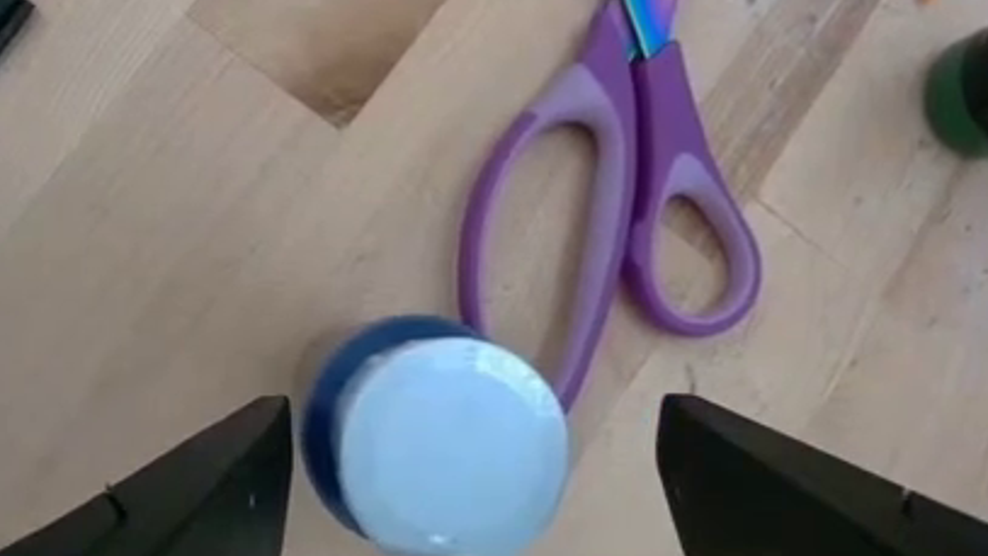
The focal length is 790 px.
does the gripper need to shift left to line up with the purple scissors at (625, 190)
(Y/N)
N
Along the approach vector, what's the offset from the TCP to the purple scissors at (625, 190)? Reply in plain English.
The approach depth from the fingertips to the purple scissors at (625, 190) is about 3.6 in.
